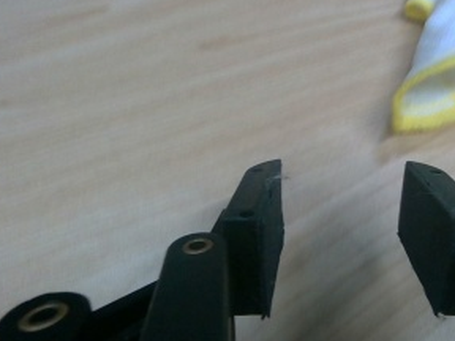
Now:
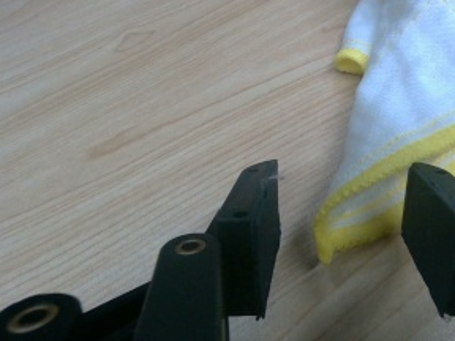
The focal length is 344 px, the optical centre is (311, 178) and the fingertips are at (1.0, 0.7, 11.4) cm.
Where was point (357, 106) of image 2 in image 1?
[426, 32]
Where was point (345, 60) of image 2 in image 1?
[412, 7]
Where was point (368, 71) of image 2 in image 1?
[437, 9]
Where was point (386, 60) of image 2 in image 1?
[453, 0]
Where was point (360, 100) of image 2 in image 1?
[430, 27]
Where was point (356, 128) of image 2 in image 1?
[424, 45]
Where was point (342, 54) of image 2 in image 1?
[410, 1]
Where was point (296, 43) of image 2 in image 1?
out of view
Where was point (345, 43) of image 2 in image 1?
out of view
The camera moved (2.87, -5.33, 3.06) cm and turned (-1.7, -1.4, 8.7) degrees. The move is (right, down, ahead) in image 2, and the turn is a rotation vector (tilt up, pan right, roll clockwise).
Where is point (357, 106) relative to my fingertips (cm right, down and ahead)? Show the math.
In image 1: (426, 32)
Lens distortion: small
Without the rotation = (426, 32) rotated by (1.7, 1.4, -8.7) degrees = (412, 2)
Shift in y = 2 - 106 = -104 px
Pixels from centre = 2 - 178 = -176 px
Depth = (focal length × move down - pixels from centre × move ahead) / shift = (344 × (-5.33) - (-176) × 3.06) / (-104) = (-1833.52 - (-538.56)) / (-104) = -1294.96 / (-104) = 12.5 cm
Right of the camera = (x - centre x) × depth / focal length = (357 - 311) × 12.5 / 344 = 1.7 cm
Down from the camera = (y - centre y) × depth / focal length = (106 - 178) × 12.5 / 344 = -2.6 cm
From the fingertips = (right, down, depth) - fingertips = (1.7, -2.6, 12.5) - (1.0, 0.7, 11.4) = (0.7, -3.3, 1.1) cm
Between the fingers? no
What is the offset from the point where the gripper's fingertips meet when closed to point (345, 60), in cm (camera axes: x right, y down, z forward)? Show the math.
In image 1: (412, 7)
Lens distortion: small
Without the rotation = (412, 7) rotated by (1.7, 1.4, -8.7) degrees = (394, -21)
Shift in y = -21 - 60 = -81 px
Pixels from centre = -21 - 178 = -199 px
Depth = (focal length × move down - pixels from centre × move ahead) / shift = (344 × (-5.33) - (-199) × 3.06) / (-81) = (-1833.52 - (-608.94)) / (-81) = -1224.58 / (-81) = 15.1 cm
Right of the camera = (x - centre x) × depth / focal length = (345 - 311) × 15.1 / 344 = 1.5 cm
Down from the camera = (y - centre y) × depth / focal length = (60 - 178) × 15.1 / 344 = -5.2 cm
From the fingertips = (right, down, depth) - fingertips = (1.5, -5.2, 15.1) - (1.0, 0.7, 11.4) = (0.5, -5.9, 3.7) cm
Between the fingers? no
